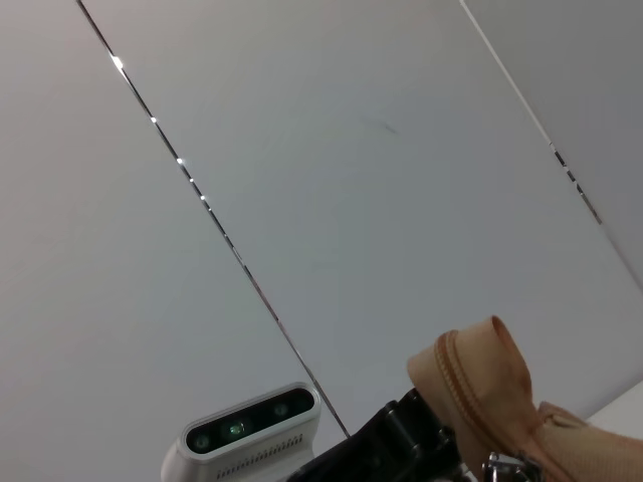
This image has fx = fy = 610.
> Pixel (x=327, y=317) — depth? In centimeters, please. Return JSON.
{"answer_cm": 73.3}
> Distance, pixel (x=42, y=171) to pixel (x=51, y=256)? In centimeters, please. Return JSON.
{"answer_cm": 9.8}
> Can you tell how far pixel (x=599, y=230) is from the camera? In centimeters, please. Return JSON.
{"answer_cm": 78.1}
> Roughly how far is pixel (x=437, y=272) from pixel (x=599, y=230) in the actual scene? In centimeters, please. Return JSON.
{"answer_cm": 21.8}
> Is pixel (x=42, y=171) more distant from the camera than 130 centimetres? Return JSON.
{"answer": false}
